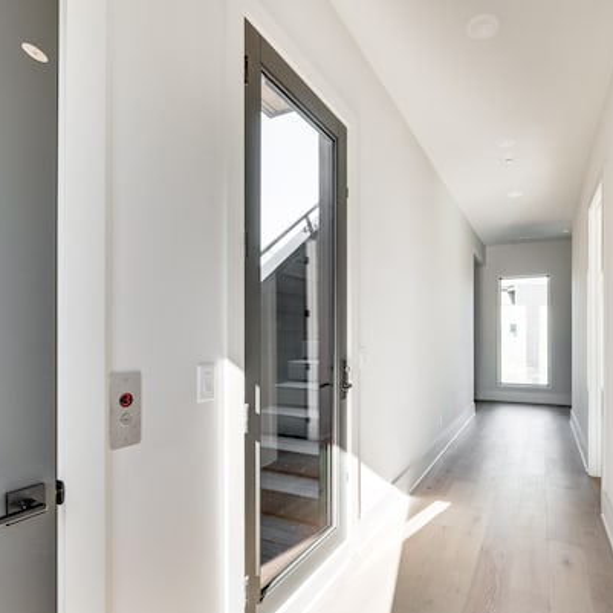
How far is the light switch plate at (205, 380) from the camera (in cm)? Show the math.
Endpoints: (205, 363), (205, 402)
Actual size ≈ 12.8 cm
Apparent size = 402 − 363 = 39 px
Focal length ≈ 410 px
Distance = focal length × actual size ÷ apparent size = 410 × 12.8 ÷ 39 = 134.6 cm
